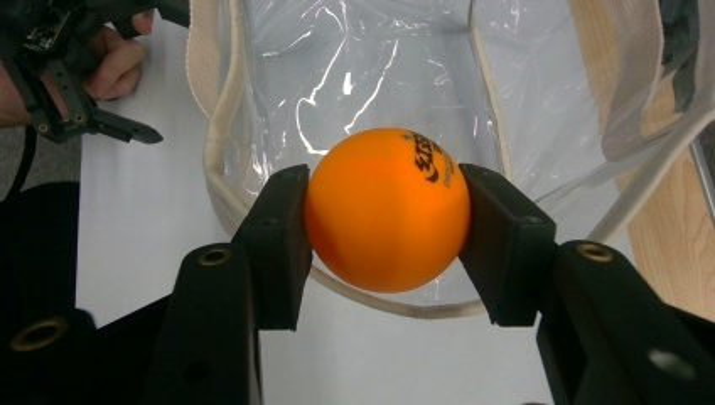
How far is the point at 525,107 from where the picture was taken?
0.357 metres

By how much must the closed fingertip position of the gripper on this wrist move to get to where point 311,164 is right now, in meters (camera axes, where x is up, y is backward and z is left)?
(0.042, -0.231, 0.052)

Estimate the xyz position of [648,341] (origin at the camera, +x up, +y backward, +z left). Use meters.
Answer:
(-0.020, -0.051, -0.041)

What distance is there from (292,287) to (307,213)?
22 mm

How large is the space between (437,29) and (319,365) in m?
0.341

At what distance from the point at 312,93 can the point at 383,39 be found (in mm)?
92

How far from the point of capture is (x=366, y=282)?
9.1 cm

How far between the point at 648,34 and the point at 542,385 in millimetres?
268

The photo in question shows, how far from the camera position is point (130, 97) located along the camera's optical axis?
0.354m

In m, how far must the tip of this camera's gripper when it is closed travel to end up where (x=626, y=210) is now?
0.084

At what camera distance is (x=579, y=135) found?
350 millimetres

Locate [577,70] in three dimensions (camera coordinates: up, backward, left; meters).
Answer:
(0.133, -0.367, -0.223)

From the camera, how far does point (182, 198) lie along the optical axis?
33.4 centimetres

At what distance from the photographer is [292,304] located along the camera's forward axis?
0.080 m

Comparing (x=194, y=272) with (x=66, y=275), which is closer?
(x=194, y=272)

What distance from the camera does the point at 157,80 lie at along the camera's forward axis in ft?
1.173

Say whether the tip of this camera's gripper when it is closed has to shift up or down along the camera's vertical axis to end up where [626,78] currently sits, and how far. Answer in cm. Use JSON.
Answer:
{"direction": "up", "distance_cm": 7.2}

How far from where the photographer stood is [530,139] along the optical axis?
0.350 meters

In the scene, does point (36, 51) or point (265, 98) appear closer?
point (36, 51)

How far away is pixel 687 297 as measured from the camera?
0.341 meters

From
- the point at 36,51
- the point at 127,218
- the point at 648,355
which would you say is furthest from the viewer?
the point at 127,218

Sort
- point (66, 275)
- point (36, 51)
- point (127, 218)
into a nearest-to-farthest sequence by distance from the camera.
point (36, 51), point (127, 218), point (66, 275)

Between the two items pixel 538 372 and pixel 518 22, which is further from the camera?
pixel 518 22

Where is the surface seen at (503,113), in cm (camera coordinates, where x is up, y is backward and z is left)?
(8.6, -35.5, -14.2)

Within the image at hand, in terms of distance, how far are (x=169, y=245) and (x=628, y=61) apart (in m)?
0.355

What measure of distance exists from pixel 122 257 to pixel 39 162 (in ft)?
3.500

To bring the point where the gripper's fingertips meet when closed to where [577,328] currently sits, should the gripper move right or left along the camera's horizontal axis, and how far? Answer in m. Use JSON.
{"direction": "right", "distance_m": 0.028}
